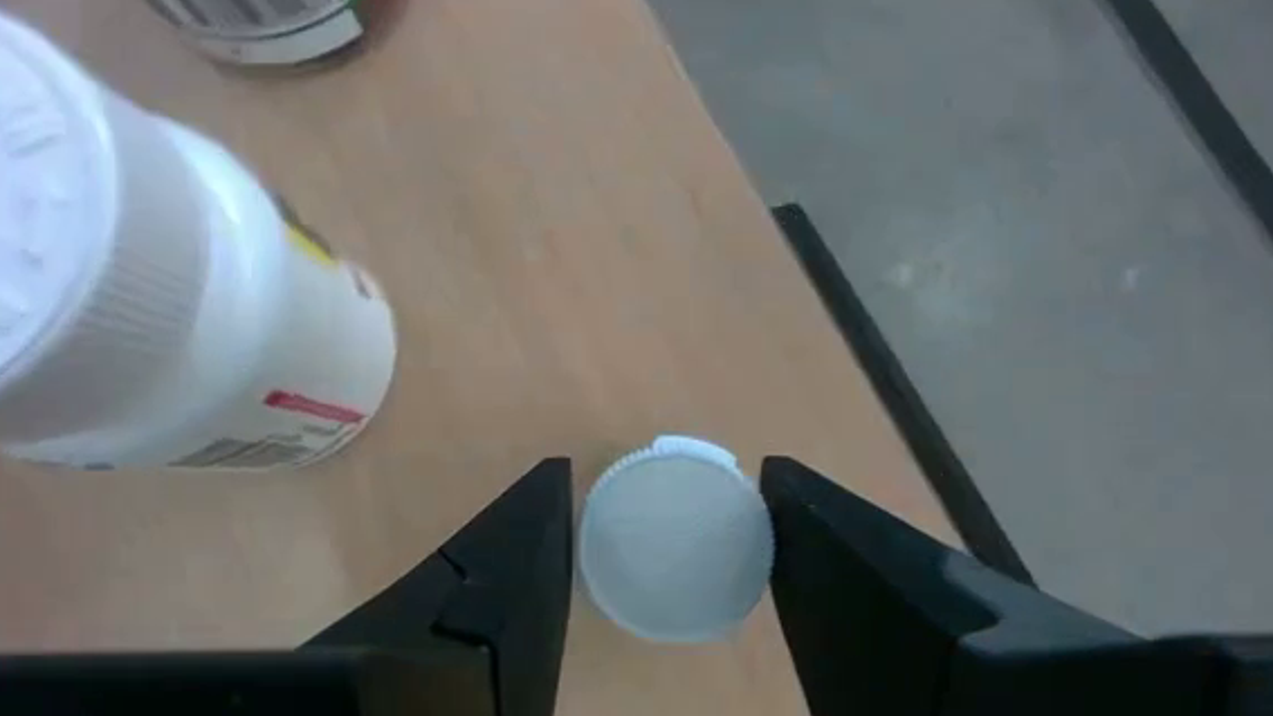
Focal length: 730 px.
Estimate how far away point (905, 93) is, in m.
1.207
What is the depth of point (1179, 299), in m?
1.164
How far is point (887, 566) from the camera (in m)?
0.072
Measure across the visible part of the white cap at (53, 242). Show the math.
Actual span ≈ 4.1 cm
Endpoints: (53, 46), (53, 434)
Apparent span = 434 − 46 = 388 px
